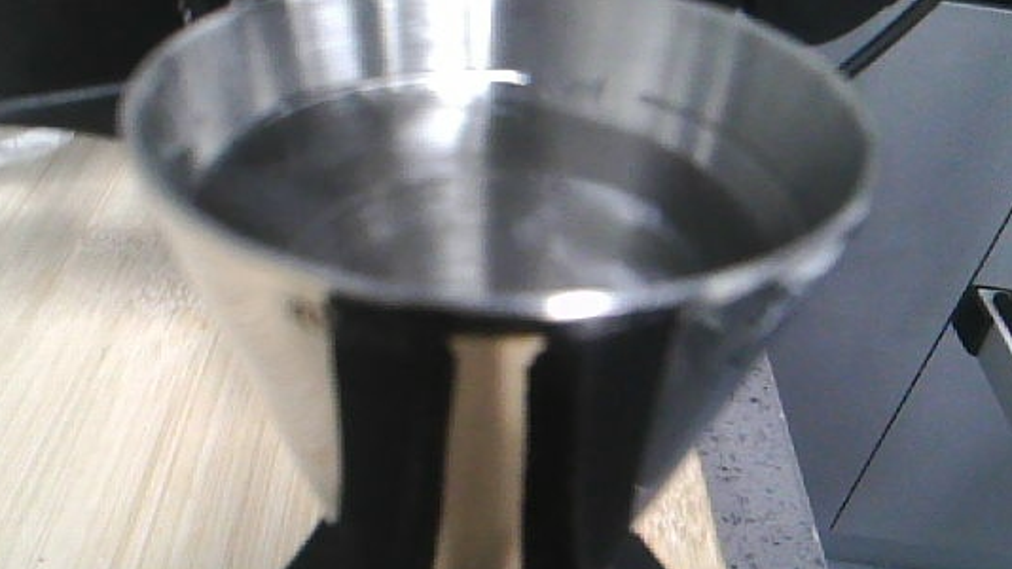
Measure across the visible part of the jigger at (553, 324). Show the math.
Physical size: about 4.7 cm
Endpoints: (281, 430), (864, 205)
Size in pixels = sqrt((864 - 281)^2 + (430 - 205)^2) = 625 px
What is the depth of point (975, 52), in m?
0.74
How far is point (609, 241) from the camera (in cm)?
10.1
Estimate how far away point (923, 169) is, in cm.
81.2
